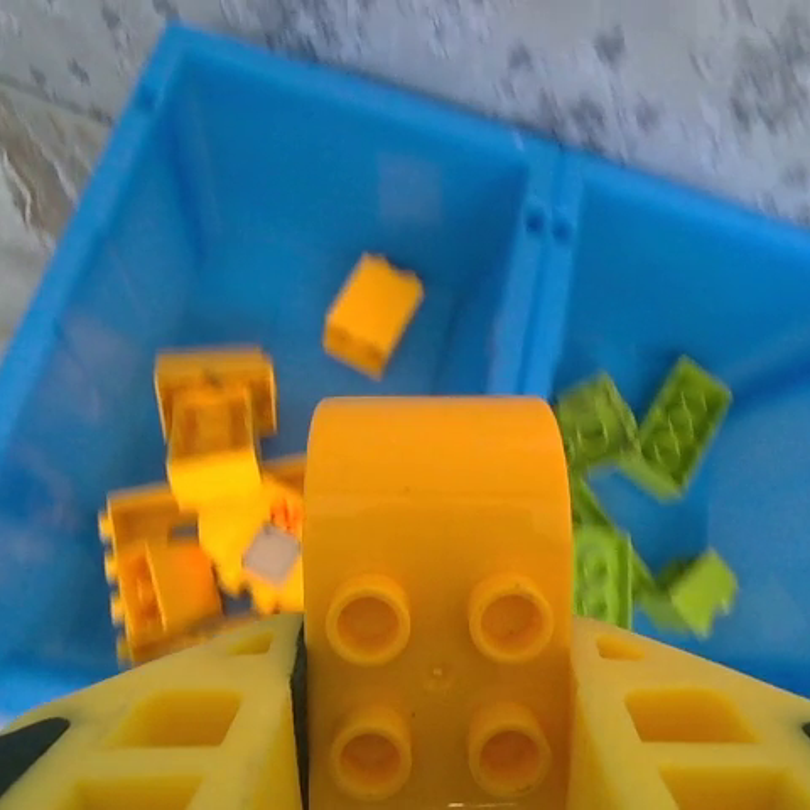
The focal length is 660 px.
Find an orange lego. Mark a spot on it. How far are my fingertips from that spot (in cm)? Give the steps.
Where the fingertips would meet: pixel (432, 655), depth ≈ 9.3 cm
Orange lego: pixel (368, 319), depth ≈ 30.2 cm
Forward = object depth − fingertip depth = 30.2 − 9.3 = 20.9 cm
Right of the fingertips ≈ -2.6 cm
Down from the fingertips ≈ -7.4 cm
Straight-line distance = √(forward² + right² + down²) = √(20.9² + (-2.6)² + (-7.4)²) = 22.3 cm
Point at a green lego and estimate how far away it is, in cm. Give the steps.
Location: (691, 405)
Edge pixels: (647, 488), (707, 374)
Size in the image = √((707 − 647)² + (488 − 374)²) = 129 px
Actual size ≈ 6.7 cm
Depth = focal length × actual size ÷ size in the image = 660 × 6.7 ÷ 129 = 34.3 cm
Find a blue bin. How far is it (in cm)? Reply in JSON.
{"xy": [255, 167], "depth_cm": 27.9}
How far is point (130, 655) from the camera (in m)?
0.24
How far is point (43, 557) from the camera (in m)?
0.23
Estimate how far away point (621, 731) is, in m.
0.06
